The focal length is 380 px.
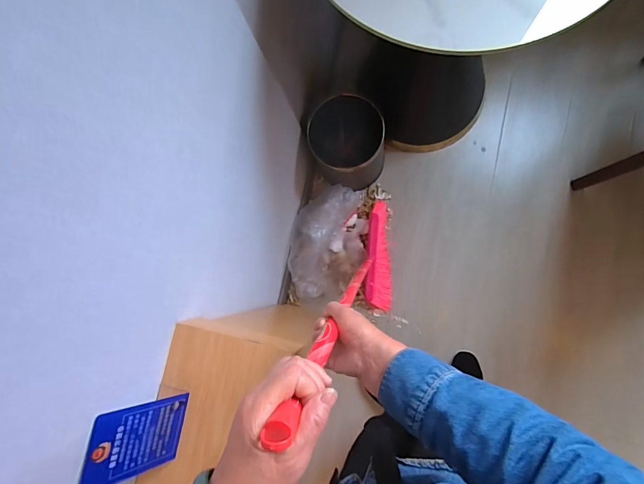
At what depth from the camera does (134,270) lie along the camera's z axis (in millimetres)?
494

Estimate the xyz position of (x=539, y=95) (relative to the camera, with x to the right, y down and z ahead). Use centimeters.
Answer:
(63.2, -42.4, 107.3)

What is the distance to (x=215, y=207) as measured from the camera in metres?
0.666

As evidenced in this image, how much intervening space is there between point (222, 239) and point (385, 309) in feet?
2.085

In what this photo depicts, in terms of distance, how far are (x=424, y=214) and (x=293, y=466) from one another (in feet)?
3.298

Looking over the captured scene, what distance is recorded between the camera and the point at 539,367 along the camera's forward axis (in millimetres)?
1084

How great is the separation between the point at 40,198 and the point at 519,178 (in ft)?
3.751

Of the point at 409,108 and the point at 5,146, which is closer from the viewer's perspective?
the point at 5,146

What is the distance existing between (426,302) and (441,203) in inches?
12.30

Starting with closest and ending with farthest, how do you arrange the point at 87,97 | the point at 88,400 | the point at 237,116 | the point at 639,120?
the point at 87,97 → the point at 88,400 → the point at 237,116 → the point at 639,120

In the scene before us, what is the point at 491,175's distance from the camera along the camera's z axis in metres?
1.130

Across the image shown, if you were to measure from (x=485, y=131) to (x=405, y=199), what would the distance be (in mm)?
313

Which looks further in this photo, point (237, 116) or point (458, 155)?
point (458, 155)

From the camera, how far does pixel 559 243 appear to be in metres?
1.085

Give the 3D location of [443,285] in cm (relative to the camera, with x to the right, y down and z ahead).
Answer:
(38.1, 13.4, 117.3)

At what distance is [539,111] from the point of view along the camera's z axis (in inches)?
42.37

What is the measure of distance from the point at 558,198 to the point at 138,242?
3.604 feet

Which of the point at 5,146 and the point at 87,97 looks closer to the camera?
the point at 5,146

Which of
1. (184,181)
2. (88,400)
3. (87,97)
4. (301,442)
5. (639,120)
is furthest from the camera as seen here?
(639,120)

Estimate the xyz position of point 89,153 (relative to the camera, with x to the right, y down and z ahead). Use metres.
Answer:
(-0.227, -0.087, 0.380)

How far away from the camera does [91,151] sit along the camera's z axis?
382mm

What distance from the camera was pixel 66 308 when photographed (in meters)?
0.401

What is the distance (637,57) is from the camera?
95.7 centimetres
